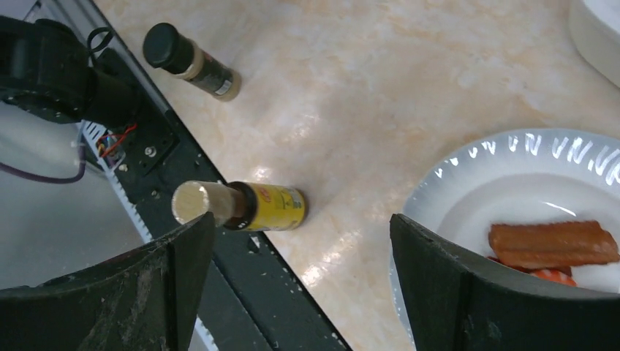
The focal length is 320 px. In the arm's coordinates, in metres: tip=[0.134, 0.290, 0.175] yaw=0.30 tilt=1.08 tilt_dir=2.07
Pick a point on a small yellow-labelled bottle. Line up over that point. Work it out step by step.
Small yellow-labelled bottle: at (271, 207)
Spot straight below the gripper: (363, 227)
Error right in the image ≈ -0.057 m
Error up in the image ≈ 0.015 m
Image right, in the arm's axes = (cos(yaw), sin(yaw)) = (cos(0.30), sin(0.30)) = (0.955, 0.296)
Image up, in the arm's axes = (-sin(yaw), cos(yaw)) = (-0.296, 0.955)
Move = error right × image right + error up × image up = -0.057 × (0.955, 0.296) + 0.015 × (-0.296, 0.955) = (-0.059, -0.003) m
Goal = tip + move = (0.134, 0.290) + (-0.059, -0.003) = (0.075, 0.287) m
Distance to move = √((-0.059)² + (-0.003)²) = 0.059 m
Lined up to begin with (within 0.02 m)? 0.059 ≥ 0.02, so no
